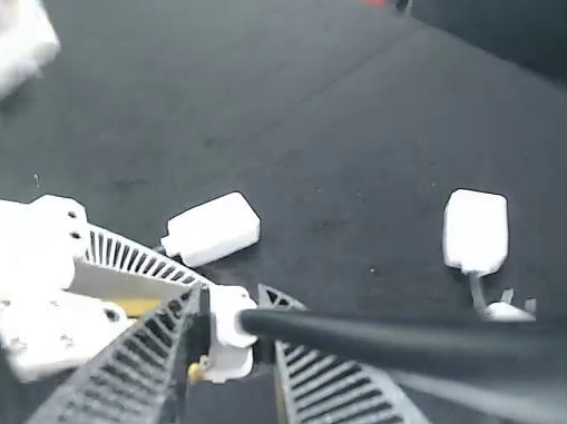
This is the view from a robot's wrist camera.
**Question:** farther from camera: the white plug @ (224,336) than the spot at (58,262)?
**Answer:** no

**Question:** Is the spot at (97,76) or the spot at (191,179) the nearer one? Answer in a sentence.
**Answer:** The nearer one is the spot at (191,179).

